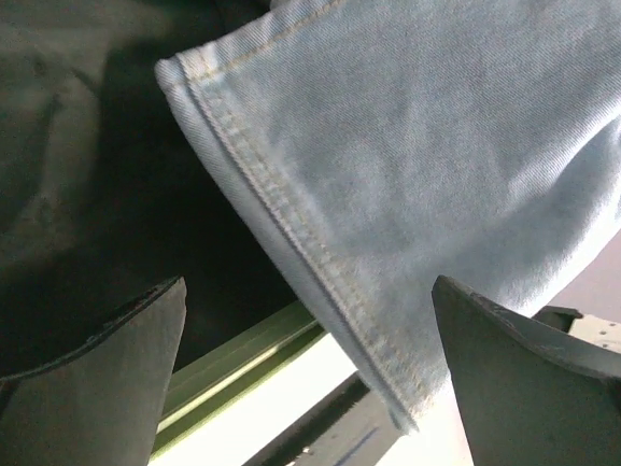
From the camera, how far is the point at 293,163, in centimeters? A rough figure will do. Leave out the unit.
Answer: 18
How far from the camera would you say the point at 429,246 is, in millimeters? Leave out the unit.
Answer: 186
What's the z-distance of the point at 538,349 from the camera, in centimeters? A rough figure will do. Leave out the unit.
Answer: 8
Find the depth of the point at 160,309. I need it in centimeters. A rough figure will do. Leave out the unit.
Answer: 12
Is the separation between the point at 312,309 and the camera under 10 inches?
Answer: yes
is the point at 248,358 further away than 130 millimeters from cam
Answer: yes
